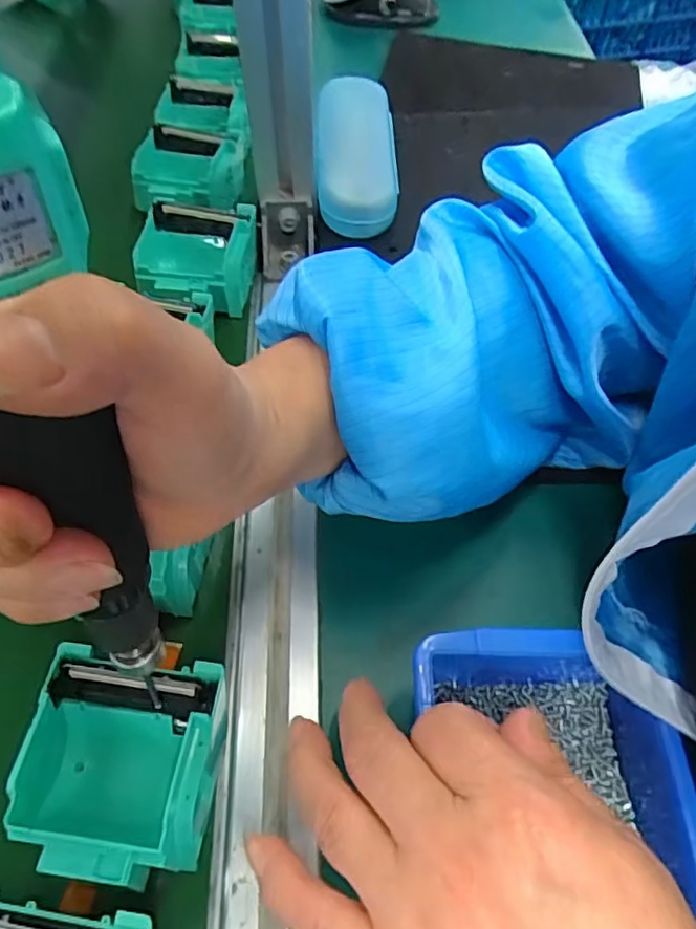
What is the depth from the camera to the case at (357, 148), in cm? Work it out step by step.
Edges: (350, 75), (361, 240)
Actual size across the view ≈ 12.1 cm
Size in pixels = √((361 − 350)² + (240 − 75)²) = 165 px
Focal length ≈ 610 px
Depth = focal length × actual size / size in pixels = 610 × 12.1 / 165 = 44.7 cm
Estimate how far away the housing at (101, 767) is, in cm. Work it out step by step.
Edges: (87, 644), (46, 874)
Actual size across the view ≈ 9.6 cm
Size in pixels = √((87 − 46)² + (874 − 644)²) = 234 px
Depth = focal length × actual size / size in pixels = 610 × 9.6 / 234 = 25.0 cm
